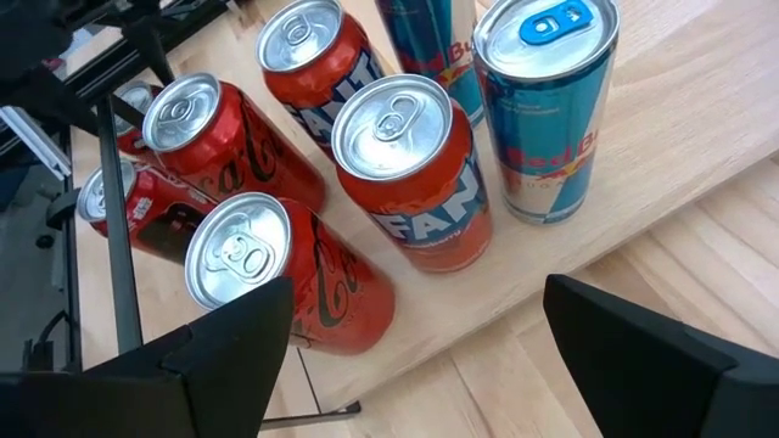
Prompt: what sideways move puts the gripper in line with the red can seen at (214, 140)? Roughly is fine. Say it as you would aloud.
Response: left: ten centimetres

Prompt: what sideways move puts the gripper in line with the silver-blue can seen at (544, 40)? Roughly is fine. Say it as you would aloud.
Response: right: five centimetres

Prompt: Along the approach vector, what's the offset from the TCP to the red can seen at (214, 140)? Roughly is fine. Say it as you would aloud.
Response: twelve centimetres

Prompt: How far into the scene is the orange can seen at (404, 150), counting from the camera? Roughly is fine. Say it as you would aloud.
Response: sixteen centimetres

